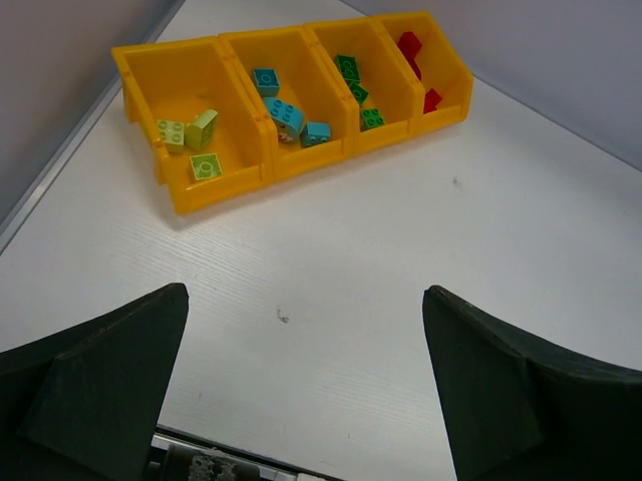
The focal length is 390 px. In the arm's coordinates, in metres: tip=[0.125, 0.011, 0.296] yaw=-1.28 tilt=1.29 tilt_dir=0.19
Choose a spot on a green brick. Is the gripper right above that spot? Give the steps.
Green brick: at (199, 132)
Going straight down, the gripper lands at: (216, 363)
Offset right in the picture ≈ -0.050 m
Offset up in the picture ≈ 0.249 m
Picture right, in the arm's axes = (cos(yaw), sin(yaw)) = (cos(-1.28), sin(-1.28)) = (0.287, -0.958)
Picture up, in the arm's axes = (-sin(yaw), cos(yaw)) = (0.958, 0.287)
Move = offset right × picture right + offset up × picture up = -0.050 × (0.287, -0.958) + 0.249 × (0.958, 0.287) = (0.224, 0.119) m
Goal = tip + move = (0.125, 0.011) + (0.224, 0.119) = (0.349, 0.130) m
Distance to move = √(0.224² + 0.119²) = 0.254 m
Lined up (within 0.02 m)? 0.254 ≥ 0.02, so no
